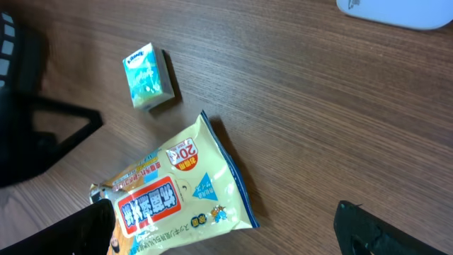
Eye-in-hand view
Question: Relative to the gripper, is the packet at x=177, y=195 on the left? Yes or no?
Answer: yes

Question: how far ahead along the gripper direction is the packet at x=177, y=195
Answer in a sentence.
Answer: The fingertips would draw even with the packet at x=177, y=195 after a forward move of 13.8 cm.

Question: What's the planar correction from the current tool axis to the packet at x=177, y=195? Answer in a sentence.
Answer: The in-plane displacement from the gripper axis to the packet at x=177, y=195 amounts to 5.6 cm to the left and 11.2 cm down.

